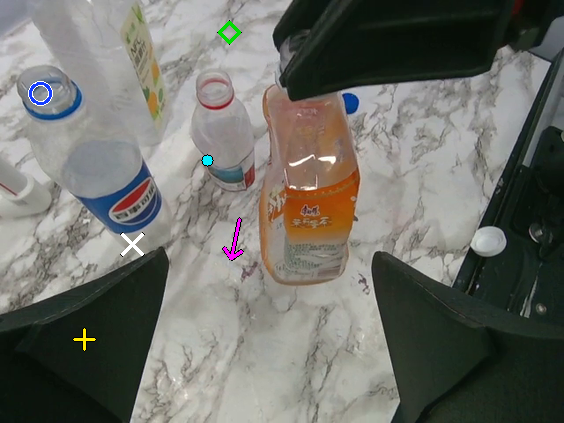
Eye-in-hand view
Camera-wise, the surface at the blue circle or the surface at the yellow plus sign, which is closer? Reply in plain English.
Closer: the surface at the yellow plus sign
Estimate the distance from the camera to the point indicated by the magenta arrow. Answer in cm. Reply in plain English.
The camera is 39.9 cm from the point indicated by the magenta arrow.
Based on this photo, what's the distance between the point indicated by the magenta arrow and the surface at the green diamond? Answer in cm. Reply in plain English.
It comes to 37.1 cm.
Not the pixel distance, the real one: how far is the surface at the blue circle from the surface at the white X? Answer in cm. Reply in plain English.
Estimated: 19.4 cm.
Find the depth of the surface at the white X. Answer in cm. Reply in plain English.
It's 36.3 cm away.
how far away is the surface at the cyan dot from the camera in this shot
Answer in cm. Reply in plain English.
Its depth is about 35.3 cm.
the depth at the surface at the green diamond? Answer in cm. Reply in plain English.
Looks like 54.4 cm.
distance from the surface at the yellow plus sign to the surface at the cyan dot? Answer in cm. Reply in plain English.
roughly 28.1 cm
